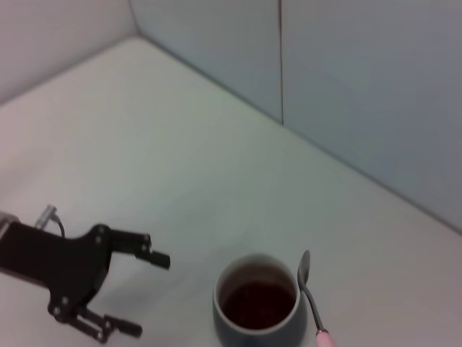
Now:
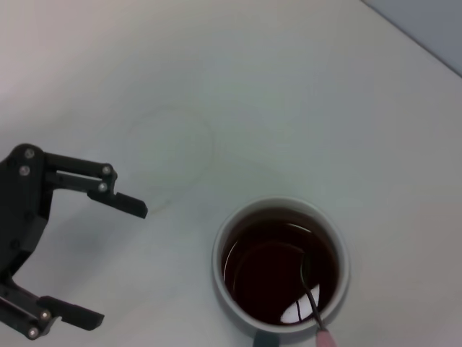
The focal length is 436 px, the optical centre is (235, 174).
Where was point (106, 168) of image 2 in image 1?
[146, 237]
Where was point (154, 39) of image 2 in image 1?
[168, 181]
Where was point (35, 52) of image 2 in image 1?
[86, 194]
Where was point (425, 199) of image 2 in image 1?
[357, 272]
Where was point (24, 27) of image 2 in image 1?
[79, 179]
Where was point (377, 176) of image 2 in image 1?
[323, 258]
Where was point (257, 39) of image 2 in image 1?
[237, 177]
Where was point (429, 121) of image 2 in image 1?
[355, 222]
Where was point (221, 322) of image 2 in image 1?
out of view
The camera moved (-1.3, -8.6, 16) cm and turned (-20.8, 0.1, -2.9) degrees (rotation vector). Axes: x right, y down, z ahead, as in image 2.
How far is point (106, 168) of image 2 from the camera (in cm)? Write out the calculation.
Same point in image 1: (146, 237)
Lens distortion: small
With the camera's turn undone = (146, 237) rotated by (20.8, -0.1, 2.9) degrees = (145, 72)
Parallax in y = 72 - 168 = -96 px
Pixels from centre = 72 - 174 = -102 px
Depth = (focal length × move down - pixels from centre × move ahead) / parallax = (436 × (-8.6) - (-102) × 16) / (-96) = (-3749.6 - (-1632)) / (-96) = -2117.6 / (-96) = 22.1 cm
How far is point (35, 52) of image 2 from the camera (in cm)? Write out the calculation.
Same point in image 1: (86, 194)
Lens distortion: small
With the camera's turn undone = (86, 194) rotated by (20.8, -0.1, 2.9) degrees = (80, 23)
Parallax in x = 80 - 35 = 45 px
Pixels from centre = 80 - 235 = -155 px
Depth = (focal length × move right - pixels from centre × move ahead) / parallax = (436 × (-1.3) - (-155) × 16) / 45 = (-566.8 - (-2480)) / 45 = 1913.2 / 45 = 42.5 cm
